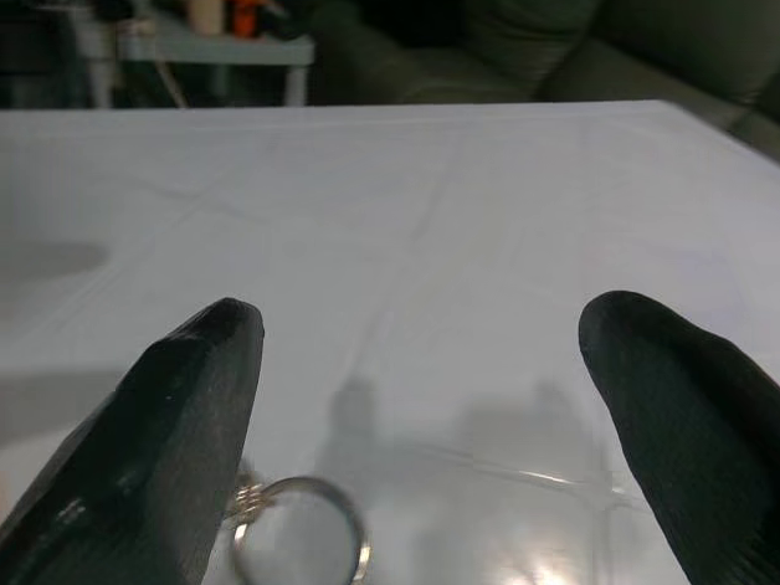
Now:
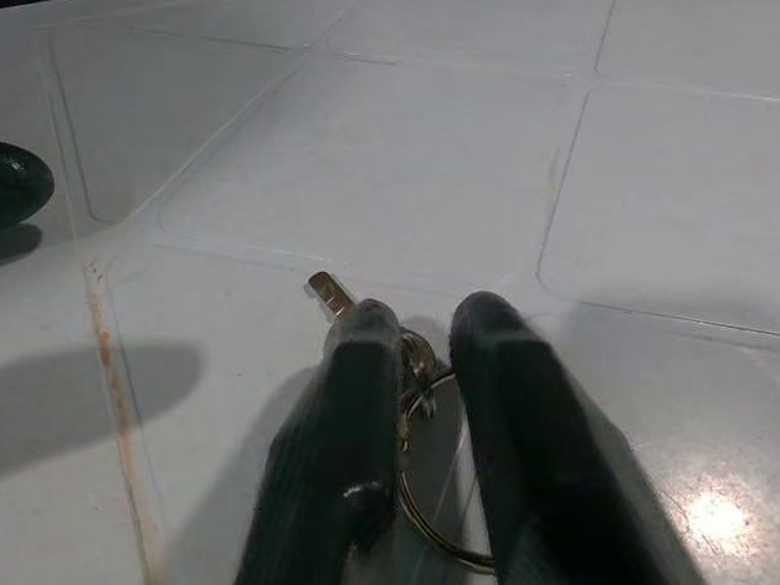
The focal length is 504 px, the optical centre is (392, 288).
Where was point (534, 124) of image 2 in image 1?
[360, 294]
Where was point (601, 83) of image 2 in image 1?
[413, 265]
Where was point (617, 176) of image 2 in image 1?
[409, 342]
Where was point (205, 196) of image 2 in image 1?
[92, 327]
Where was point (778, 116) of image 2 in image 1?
[519, 306]
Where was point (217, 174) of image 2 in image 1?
[105, 307]
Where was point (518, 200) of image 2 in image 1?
[338, 354]
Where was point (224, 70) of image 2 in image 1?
[121, 209]
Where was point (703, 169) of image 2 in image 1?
[466, 342]
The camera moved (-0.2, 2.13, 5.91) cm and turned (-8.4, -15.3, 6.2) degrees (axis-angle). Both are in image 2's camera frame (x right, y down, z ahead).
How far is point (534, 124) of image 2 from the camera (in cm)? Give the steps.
In image 1: (360, 294)
Lens distortion: small
With the camera's turn undone = (360, 294) rotated by (8.4, 15.3, -6.2) degrees = (493, 215)
Disparity in y = 215 - 124 = 91 px
Pixels from centre = 215 - 288 = -73 px
Depth = (focal length · move down - pixels from centre · move ahead) / disparity = (504 · 2.13 - (-73) · 5.91) / 91 = (1073.52 - (-431.43)) / 91 = 1504.95 / 91 = 16.5 cm
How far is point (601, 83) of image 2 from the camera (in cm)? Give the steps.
In image 1: (413, 265)
Lens distortion: small
With the camera's turn undone = (413, 265) rotated by (8.4, 15.3, -6.2) degrees = (547, 177)
Disparity in y = 177 - 83 = 94 px
Pixels from centre = 177 - 288 = -111 px
Depth = (focal length · move down - pixels from centre · move ahead) / disparity = (504 · 2.13 - (-111) · 5.91) / 94 = (1073.52 - (-656.01)) / 94 = 1729.53 / 94 = 18.4 cm
